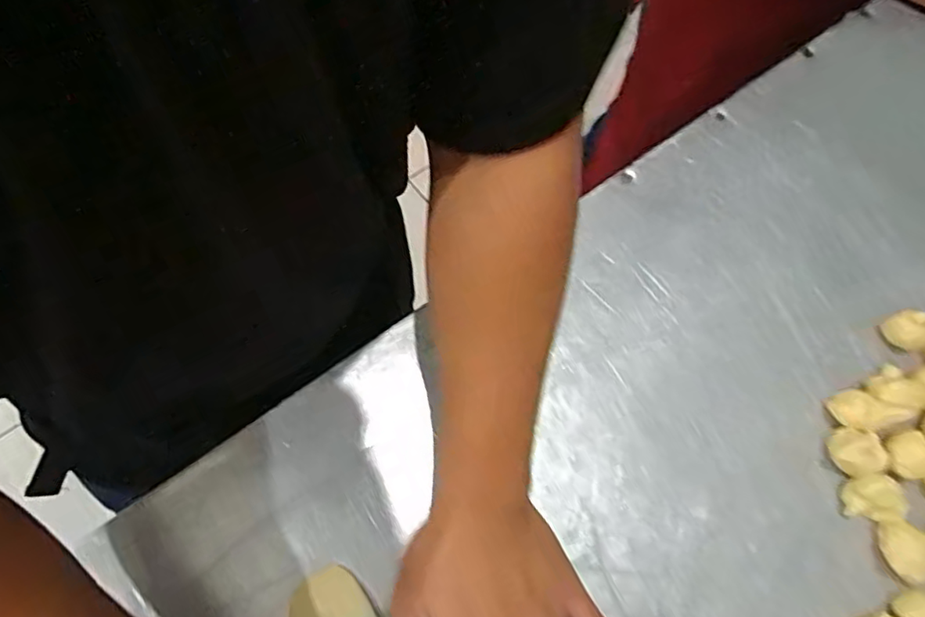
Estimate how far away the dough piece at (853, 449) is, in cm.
39.0
